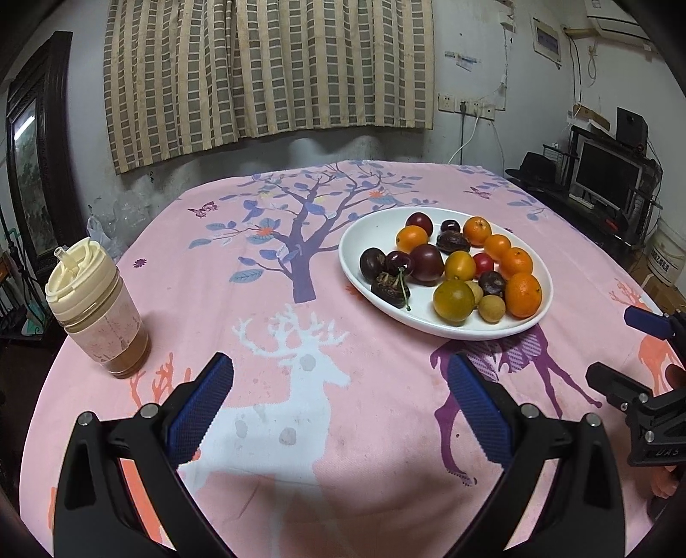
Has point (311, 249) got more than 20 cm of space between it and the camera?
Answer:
Yes
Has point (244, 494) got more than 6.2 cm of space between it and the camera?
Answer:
Yes
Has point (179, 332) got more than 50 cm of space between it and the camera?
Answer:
No
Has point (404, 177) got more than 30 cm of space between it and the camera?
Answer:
Yes
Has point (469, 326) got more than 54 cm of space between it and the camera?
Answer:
No
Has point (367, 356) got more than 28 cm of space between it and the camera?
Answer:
No
